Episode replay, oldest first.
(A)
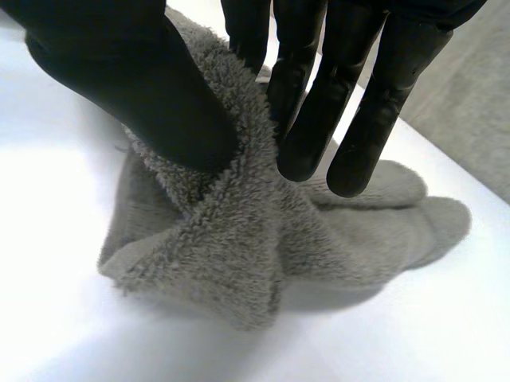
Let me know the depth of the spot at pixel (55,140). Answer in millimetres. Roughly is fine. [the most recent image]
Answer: Depth: 258 mm.
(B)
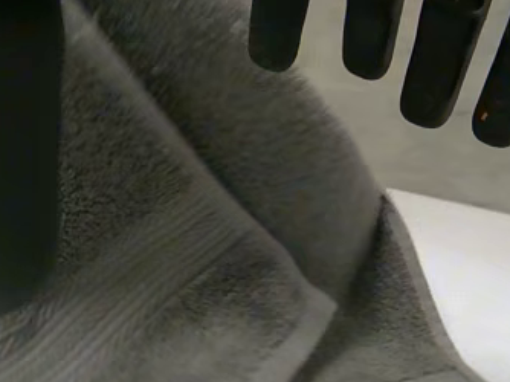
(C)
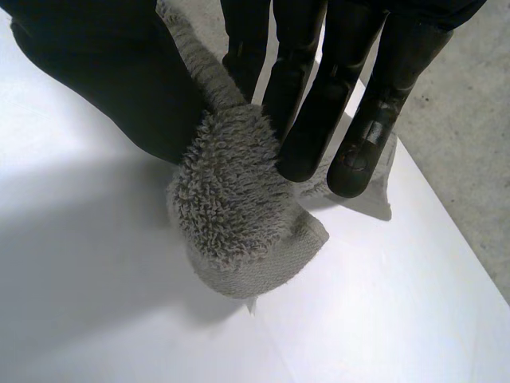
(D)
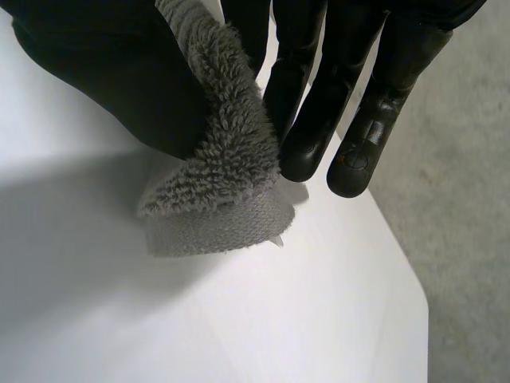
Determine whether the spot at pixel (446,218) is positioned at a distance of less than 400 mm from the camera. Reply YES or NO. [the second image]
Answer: NO.
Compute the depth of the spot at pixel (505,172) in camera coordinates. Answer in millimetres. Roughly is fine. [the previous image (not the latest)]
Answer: Somewhere near 532 mm.
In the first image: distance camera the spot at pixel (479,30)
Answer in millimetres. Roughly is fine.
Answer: Roughly 533 mm.
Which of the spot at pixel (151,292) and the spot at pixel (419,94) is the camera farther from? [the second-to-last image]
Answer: The spot at pixel (419,94) is deeper.
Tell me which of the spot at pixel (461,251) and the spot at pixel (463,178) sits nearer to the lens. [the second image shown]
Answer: It's the spot at pixel (461,251).
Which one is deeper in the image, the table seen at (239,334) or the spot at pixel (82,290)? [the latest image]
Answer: The table seen at (239,334) is further away.
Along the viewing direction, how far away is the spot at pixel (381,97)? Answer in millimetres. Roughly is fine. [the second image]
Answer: Depth: 748 mm.
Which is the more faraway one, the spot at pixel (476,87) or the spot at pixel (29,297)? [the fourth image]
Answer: The spot at pixel (476,87).
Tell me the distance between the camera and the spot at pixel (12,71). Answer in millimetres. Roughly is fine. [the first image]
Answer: Depth: 296 mm.
